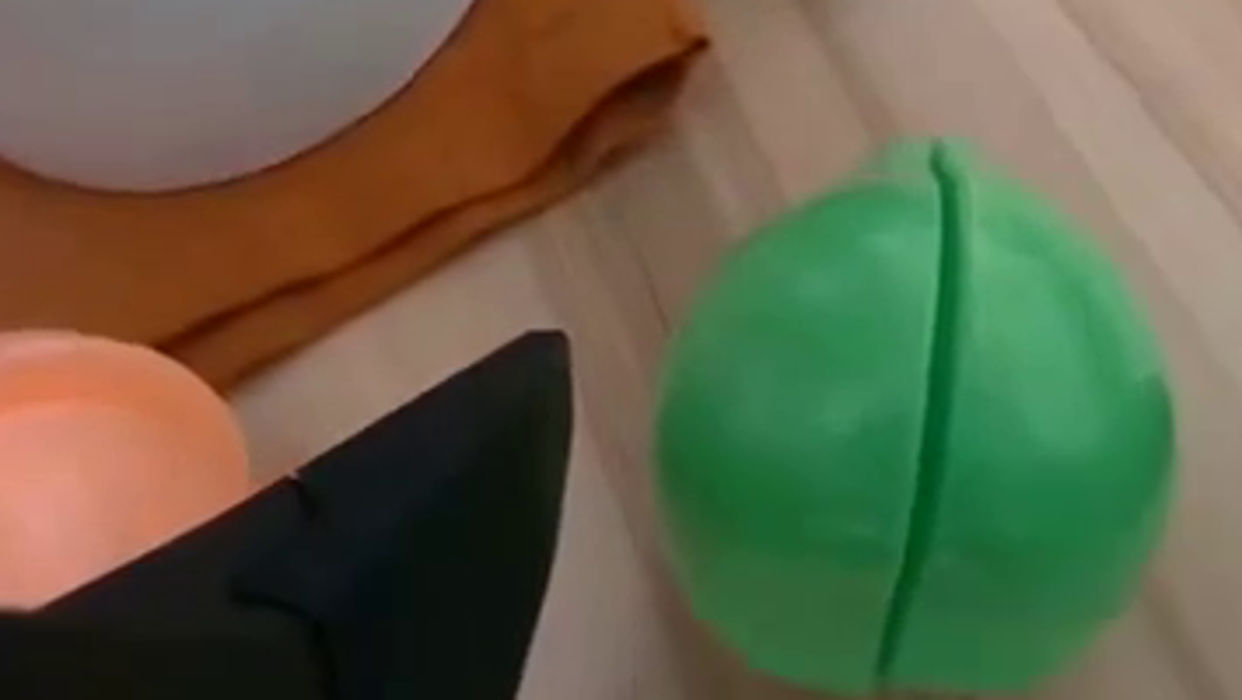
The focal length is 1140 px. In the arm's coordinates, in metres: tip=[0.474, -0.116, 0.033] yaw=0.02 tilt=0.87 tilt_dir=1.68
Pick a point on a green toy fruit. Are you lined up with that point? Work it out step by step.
Green toy fruit: pixel (907, 470)
Where the gripper would land if lowered straight down: (904, 386)
Gap right in the image ≈ 0.001 m
Gap up in the image ≈ -0.012 m
Image right, in the arm's axes = (cos(yaw), sin(yaw)) = (cos(0.02), sin(0.02)) = (1.000, 0.020)
Image up, in the arm's axes = (-sin(yaw), cos(yaw)) = (-0.020, 1.000)
Move = gap right × image right + gap up × image up = 0.001 × (1.000, 0.020) + (-0.012) × (-0.020, 1.000) = (0.001, -0.012) m
New position = tip + move = (0.474, -0.116) + (0.001, -0.012) = (0.475, -0.128) m
Distance to move = √(0.001² + (-0.012)²) = 0.012 m
Lined up (within 0.02 m)? 0.012 < 0.02, so yes
